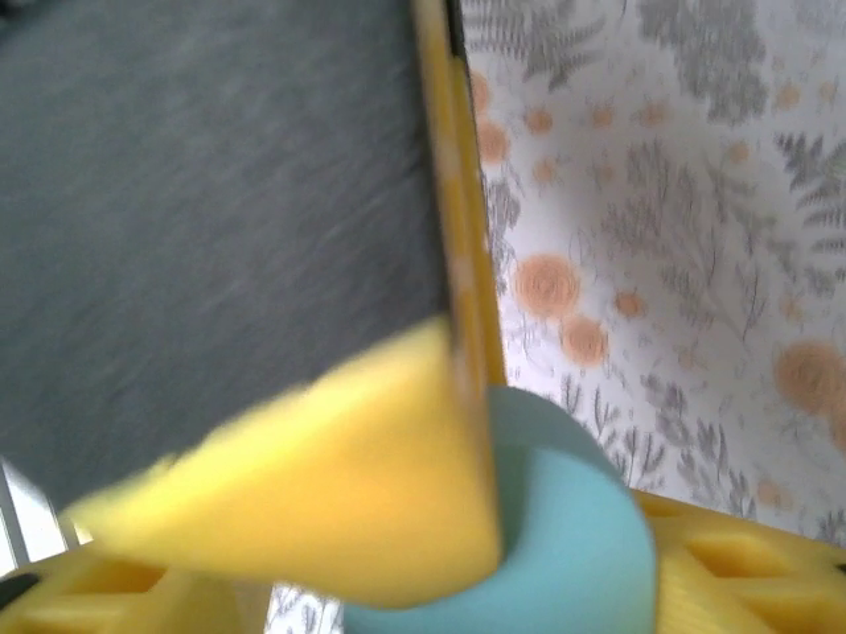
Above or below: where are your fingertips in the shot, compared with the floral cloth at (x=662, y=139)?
below
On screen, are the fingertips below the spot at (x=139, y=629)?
no
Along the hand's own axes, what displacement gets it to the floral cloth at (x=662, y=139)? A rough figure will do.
right 16 centimeters, up 3 centimeters, forward 30 centimeters
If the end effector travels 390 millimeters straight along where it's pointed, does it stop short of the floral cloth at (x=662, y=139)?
no
